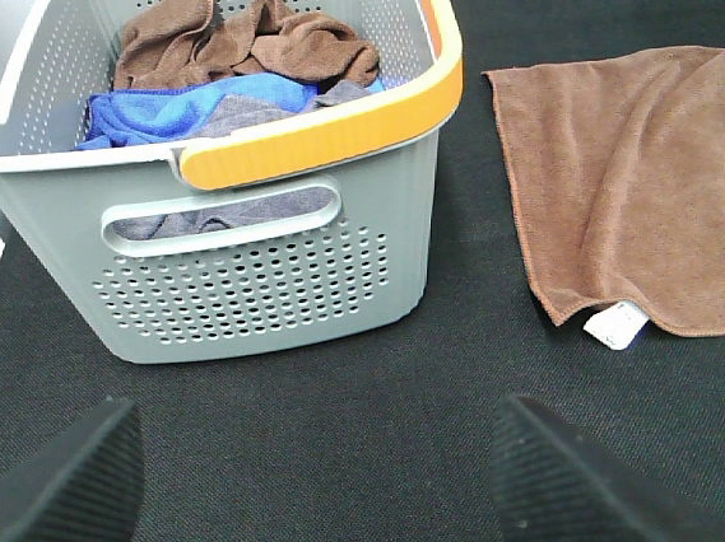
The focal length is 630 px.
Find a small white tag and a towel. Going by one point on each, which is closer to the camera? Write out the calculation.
Small white tag: at (618, 323), depth ~ 40.2 cm
Towel: at (177, 45), depth ~ 57.6 cm
Comparison: 40.2 < 57.6
Closer to the camera: small white tag
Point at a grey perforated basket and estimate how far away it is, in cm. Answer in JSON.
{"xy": [324, 274], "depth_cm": 37.2}
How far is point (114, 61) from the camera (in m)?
0.594
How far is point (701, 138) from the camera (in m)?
0.523
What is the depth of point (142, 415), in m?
0.415
